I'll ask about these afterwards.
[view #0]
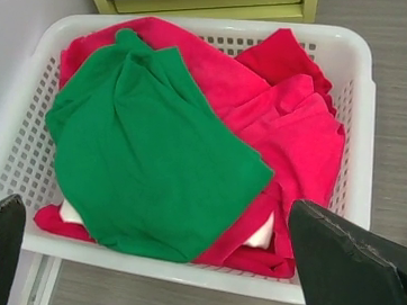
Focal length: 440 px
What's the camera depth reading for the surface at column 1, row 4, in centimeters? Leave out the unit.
41.2
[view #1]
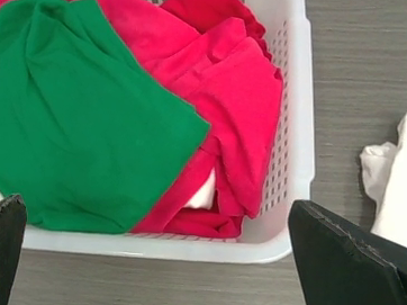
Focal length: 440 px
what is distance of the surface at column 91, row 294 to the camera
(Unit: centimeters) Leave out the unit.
39.6
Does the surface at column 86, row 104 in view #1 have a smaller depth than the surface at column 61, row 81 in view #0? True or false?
True
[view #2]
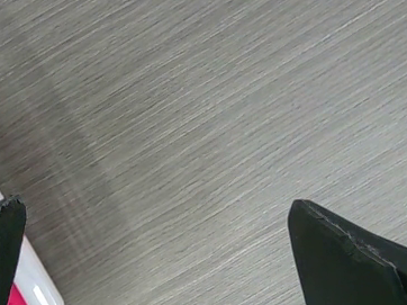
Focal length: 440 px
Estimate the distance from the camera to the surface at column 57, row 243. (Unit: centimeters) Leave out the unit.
32.5
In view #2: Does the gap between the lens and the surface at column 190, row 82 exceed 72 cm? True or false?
False
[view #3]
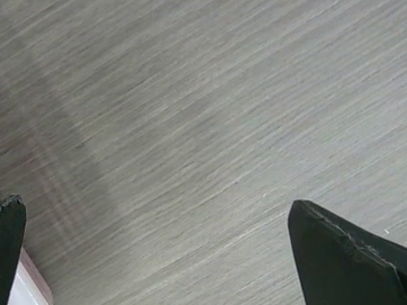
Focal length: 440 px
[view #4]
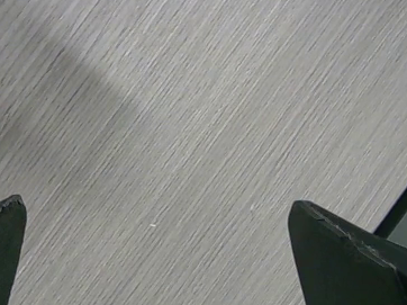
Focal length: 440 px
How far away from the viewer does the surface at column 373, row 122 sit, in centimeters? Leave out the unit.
32.2
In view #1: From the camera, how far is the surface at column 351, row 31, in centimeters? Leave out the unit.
49.4
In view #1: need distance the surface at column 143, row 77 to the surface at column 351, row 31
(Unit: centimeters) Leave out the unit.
26.9
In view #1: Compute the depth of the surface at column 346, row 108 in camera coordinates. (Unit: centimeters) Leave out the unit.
45.8
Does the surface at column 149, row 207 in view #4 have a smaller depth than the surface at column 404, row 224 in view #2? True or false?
True
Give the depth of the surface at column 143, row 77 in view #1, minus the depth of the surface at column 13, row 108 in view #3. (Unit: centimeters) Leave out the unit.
4.9
